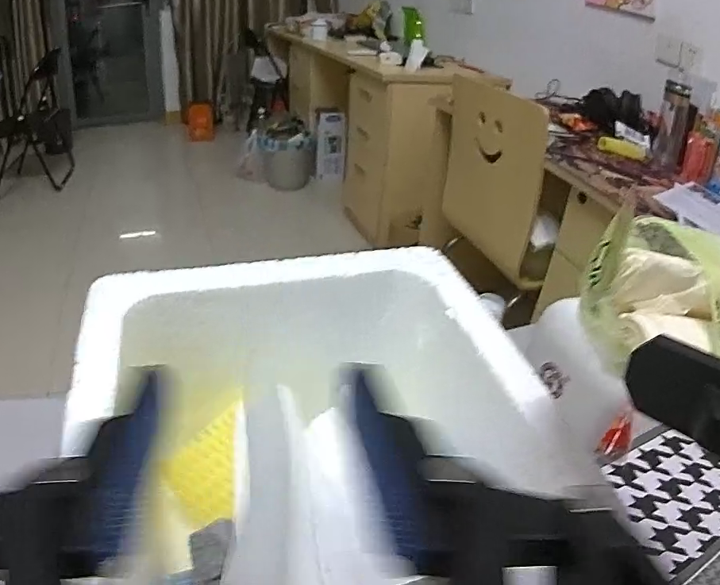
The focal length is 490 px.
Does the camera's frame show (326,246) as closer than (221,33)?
Yes

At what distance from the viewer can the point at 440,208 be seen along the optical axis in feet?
4.819

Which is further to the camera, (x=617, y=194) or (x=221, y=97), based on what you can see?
(x=221, y=97)

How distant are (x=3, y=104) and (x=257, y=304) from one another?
361.5 centimetres

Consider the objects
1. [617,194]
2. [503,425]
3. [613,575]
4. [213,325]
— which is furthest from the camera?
[617,194]

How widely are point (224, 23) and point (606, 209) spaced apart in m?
3.063

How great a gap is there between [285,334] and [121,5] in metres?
3.659

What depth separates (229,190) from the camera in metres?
2.394

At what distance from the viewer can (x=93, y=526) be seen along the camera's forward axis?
0.063 metres

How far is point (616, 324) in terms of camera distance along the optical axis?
0.359 feet

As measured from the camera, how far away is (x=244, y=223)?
2131 millimetres

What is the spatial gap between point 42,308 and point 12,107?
220.8 centimetres

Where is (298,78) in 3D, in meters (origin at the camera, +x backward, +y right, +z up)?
(-2.547, -0.309, 1.198)

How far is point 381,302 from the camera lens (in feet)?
0.804

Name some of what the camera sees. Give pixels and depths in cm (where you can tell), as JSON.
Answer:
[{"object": "houndstooth table", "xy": [703, 500]}, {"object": "yellow sponge", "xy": [199, 464], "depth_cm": 22.0}, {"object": "smiley chair", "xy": [489, 167], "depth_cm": 113.9}, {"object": "white foam box", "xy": [306, 302], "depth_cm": 23.0}, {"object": "grey cloth", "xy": [211, 552], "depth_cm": 19.6}]

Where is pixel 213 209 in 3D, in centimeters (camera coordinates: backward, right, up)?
(-221.6, -68.6, 39.3)

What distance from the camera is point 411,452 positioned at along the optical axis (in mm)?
89

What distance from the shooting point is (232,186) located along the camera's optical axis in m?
2.458
